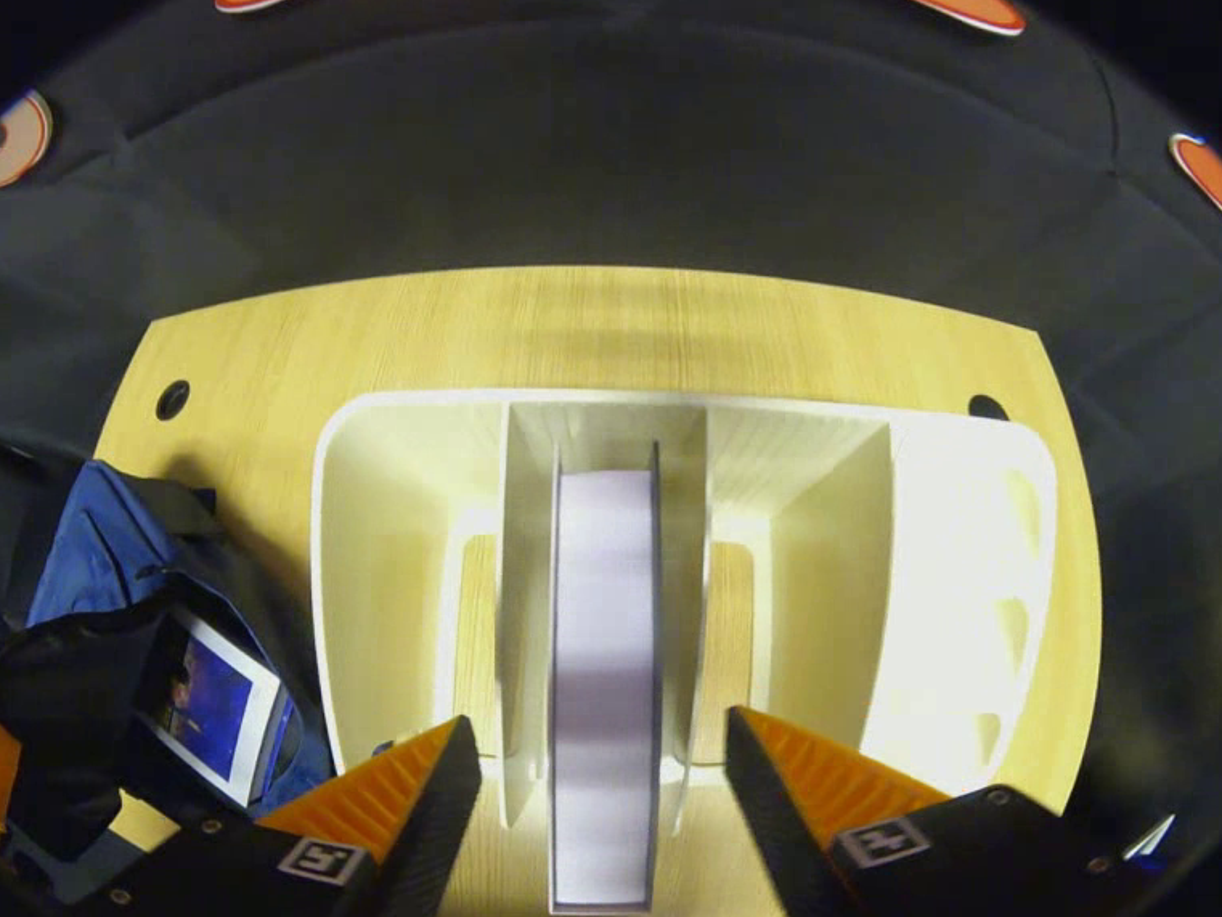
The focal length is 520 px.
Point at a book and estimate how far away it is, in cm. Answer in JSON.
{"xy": [602, 675], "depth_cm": 12.9}
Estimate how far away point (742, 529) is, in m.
0.359
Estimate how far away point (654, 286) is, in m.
0.421
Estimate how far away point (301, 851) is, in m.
0.064
